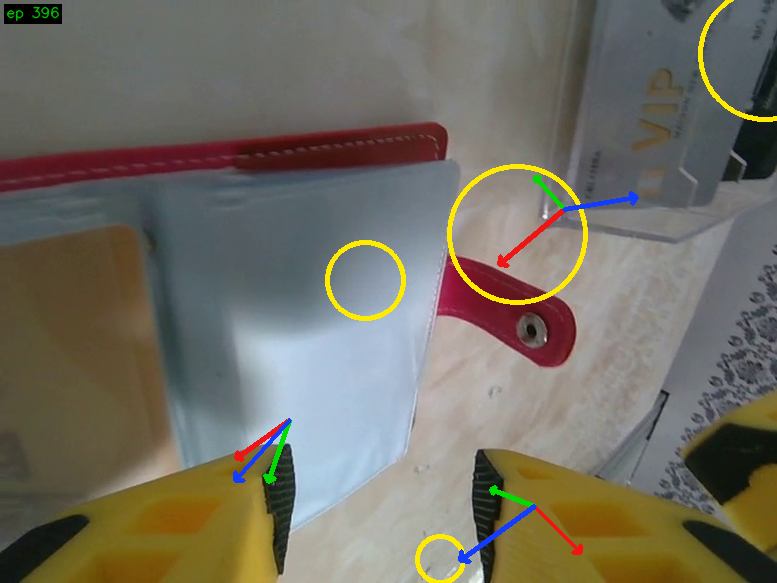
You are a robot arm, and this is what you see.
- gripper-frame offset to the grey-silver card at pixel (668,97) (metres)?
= right: 0.096 / up: 0.062 / forward: 0.106
